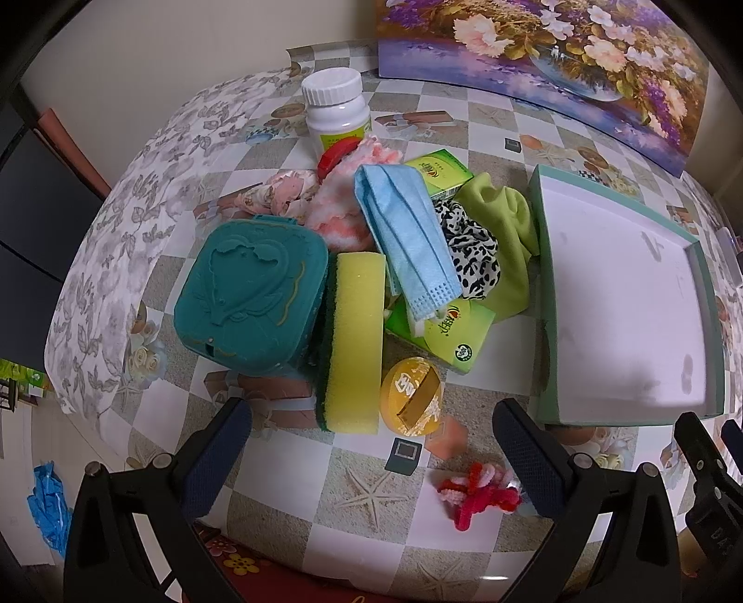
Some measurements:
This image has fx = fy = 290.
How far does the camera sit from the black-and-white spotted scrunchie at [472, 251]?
The black-and-white spotted scrunchie at [472, 251] sits about 176 mm away.
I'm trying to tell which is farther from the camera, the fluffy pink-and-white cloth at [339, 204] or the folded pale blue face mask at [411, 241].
The fluffy pink-and-white cloth is more distant.
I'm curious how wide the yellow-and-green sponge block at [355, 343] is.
Best guess: 30 mm.
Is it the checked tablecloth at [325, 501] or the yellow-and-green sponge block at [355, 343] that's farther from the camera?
The checked tablecloth, by depth.
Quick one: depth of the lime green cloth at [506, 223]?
191 mm, roughly.
